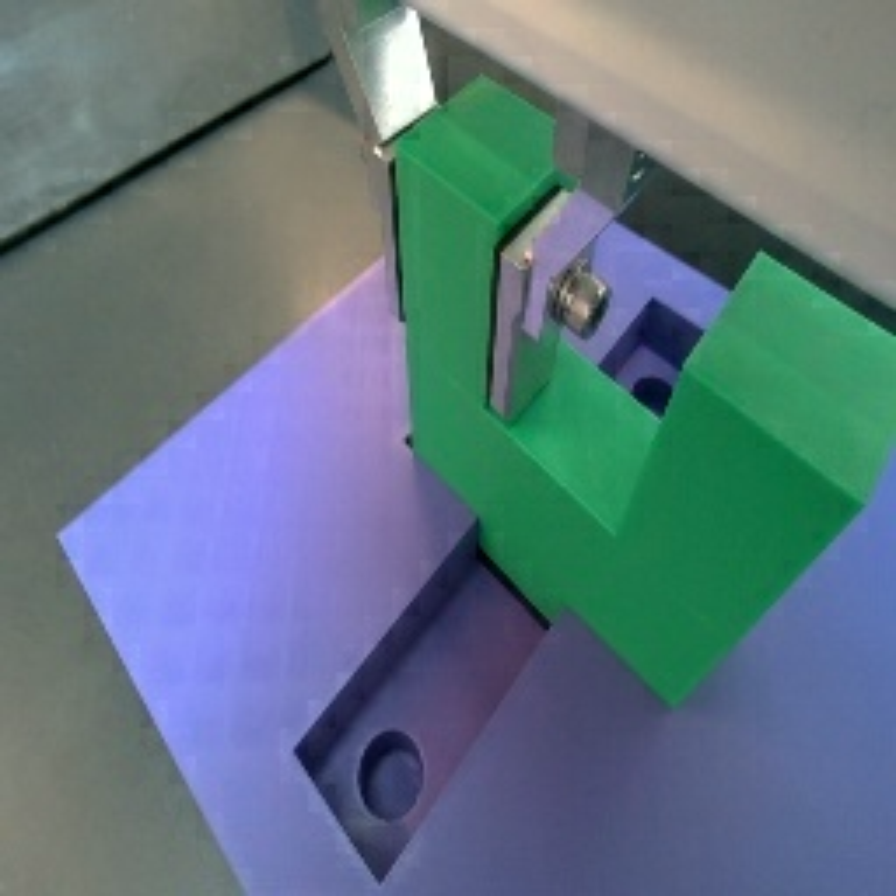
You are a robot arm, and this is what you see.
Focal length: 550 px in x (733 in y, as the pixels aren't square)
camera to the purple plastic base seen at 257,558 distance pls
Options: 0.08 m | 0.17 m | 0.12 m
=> 0.17 m
